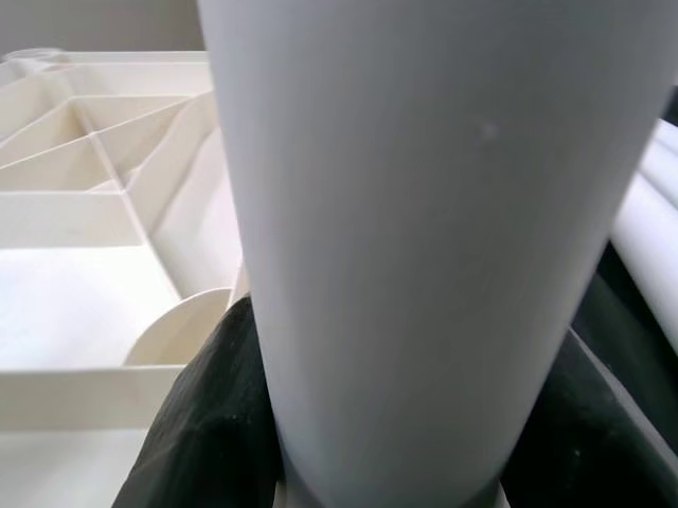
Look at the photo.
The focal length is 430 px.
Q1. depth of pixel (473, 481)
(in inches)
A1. roughly 2.3 inches

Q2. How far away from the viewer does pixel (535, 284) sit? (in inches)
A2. roughly 2.2 inches

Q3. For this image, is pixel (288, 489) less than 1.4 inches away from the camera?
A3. no

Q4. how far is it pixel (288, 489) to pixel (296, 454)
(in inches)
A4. roughly 0.3 inches

